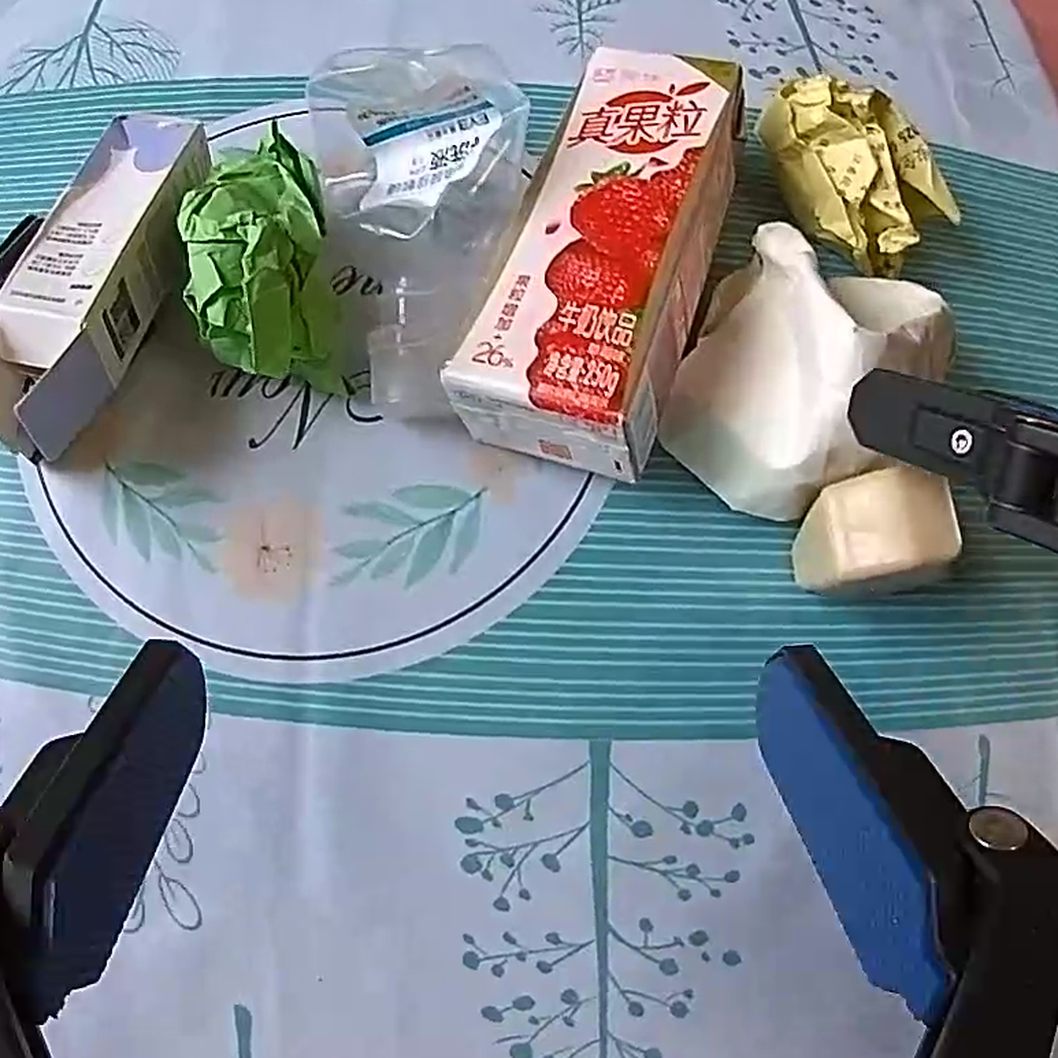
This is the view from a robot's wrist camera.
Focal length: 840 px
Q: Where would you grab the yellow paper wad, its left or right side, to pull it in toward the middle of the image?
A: Left.
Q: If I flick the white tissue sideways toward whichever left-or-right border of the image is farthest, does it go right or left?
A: Left.
